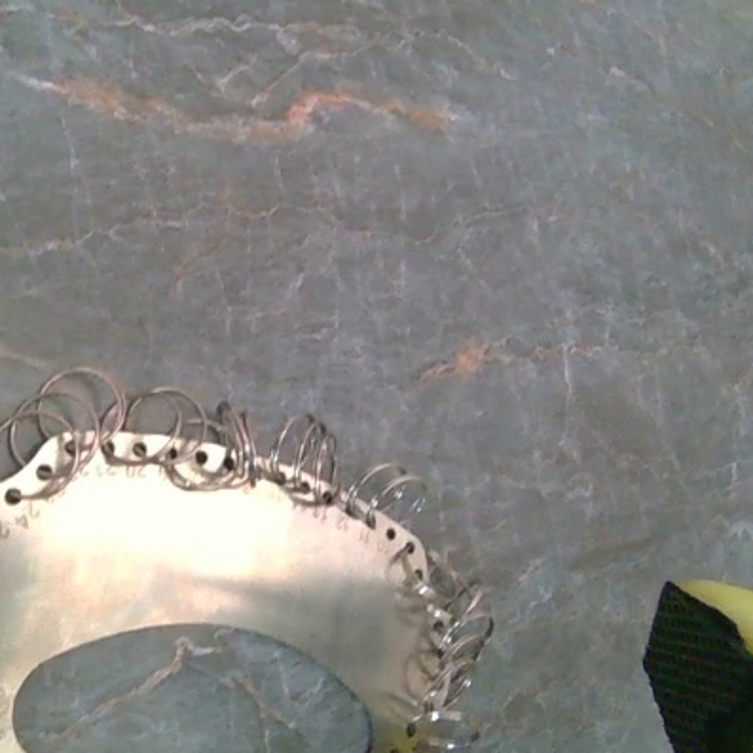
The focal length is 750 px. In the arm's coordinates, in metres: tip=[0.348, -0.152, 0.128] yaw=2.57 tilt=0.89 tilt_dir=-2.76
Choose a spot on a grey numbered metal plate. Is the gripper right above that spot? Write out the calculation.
Grey numbered metal plate: at (126, 550)
Going straight down, the gripper lands at: (20, 574)
Error right in the picture ≈ 0.028 m
Error up in the picture ≈ 0.005 m
Picture right, in the arm's axes = (cos(yaw), sin(yaw)) = (cos(2.57), sin(2.57)) = (-0.841, 0.541)
Picture up, in the arm's axes = (-sin(yaw), cos(yaw)) = (-0.541, -0.841)
Move = error right × picture right + error up × picture up = 0.028 × (-0.841, 0.541) + 0.005 × (-0.541, -0.841) = (-0.026, 0.011) m
Goal = tip + move = (0.348, -0.152) + (-0.026, 0.011) = (0.322, -0.141) m
Distance to move = √((-0.026)² + 0.011²) = 0.028 m
Lined up (within 0.02 m)? 0.028 ≥ 0.02, so no
